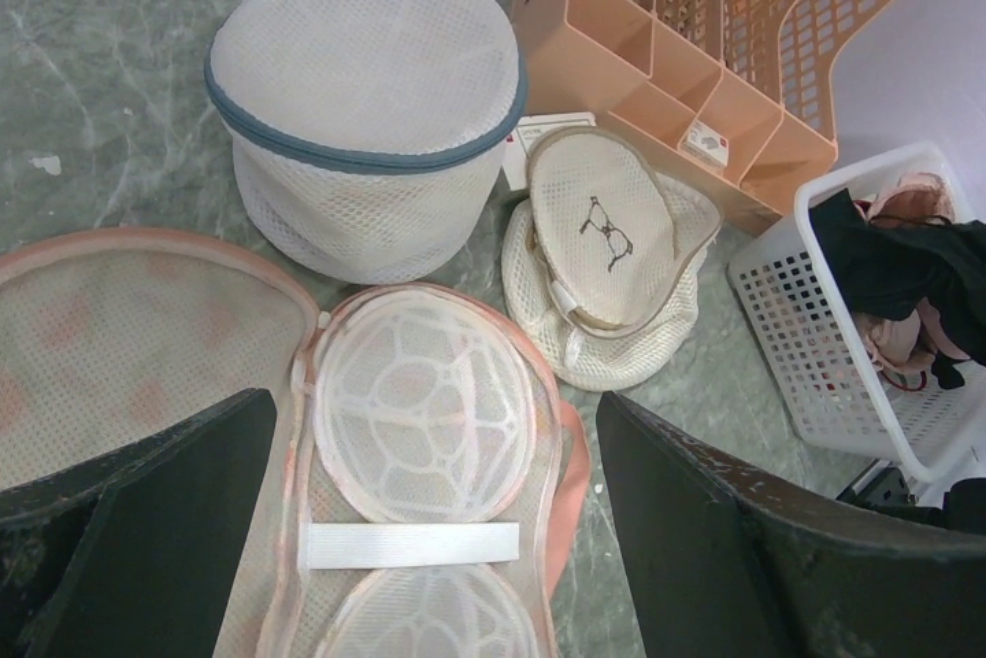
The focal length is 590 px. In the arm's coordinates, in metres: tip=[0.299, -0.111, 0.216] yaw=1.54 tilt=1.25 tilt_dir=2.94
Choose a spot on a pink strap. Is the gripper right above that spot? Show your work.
Pink strap: pixel (573, 485)
Spot straight below the gripper: (271, 467)
Gap right in the picture ≈ 0.205 m
Gap up in the picture ≈ -0.001 m
Picture right, in the arm's axes = (cos(yaw), sin(yaw)) = (cos(1.54), sin(1.54)) = (0.031, 1.000)
Picture up, in the arm's axes = (-sin(yaw), cos(yaw)) = (-1.000, 0.031)
Move = gap right × picture right + gap up × picture up = 0.205 × (0.031, 1.000) + (-0.001) × (-1.000, 0.031) = (0.007, 0.205) m
Target = tip + move = (0.299, -0.111) + (0.007, 0.205) = (0.306, 0.094) m
Distance to move = √(0.007² + 0.205²) = 0.205 m
Lined up (within 0.02 m)? 0.205 ≥ 0.02, so no
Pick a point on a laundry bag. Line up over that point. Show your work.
Laundry bag: pixel (367, 92)
Spot straight below the gripper: (271, 467)
Gap right in the picture ≈ 0.008 m
Gap up in the picture ≈ 0.179 m
Picture right, in the arm's axes = (cos(yaw), sin(yaw)) = (cos(1.54), sin(1.54)) = (0.031, 1.000)
Picture up, in the arm's axes = (-sin(yaw), cos(yaw)) = (-1.000, 0.031)
Move = gap right × picture right + gap up × picture up = 0.008 × (0.031, 1.000) + 0.179 × (-1.000, 0.031) = (-0.179, 0.014) m
Target = tip + move = (0.299, -0.111) + (-0.179, 0.014) = (0.120, -0.097) m
Distance to move = √((-0.179)² + 0.014²) = 0.180 m
Lined up already (within 0.02 m)? 0.180 ≥ 0.02, so no
